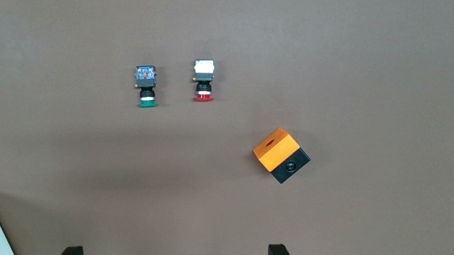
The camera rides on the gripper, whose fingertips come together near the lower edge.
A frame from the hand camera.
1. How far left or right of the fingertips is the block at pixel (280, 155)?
0.165m right
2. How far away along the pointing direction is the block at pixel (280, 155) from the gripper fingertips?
0.401m
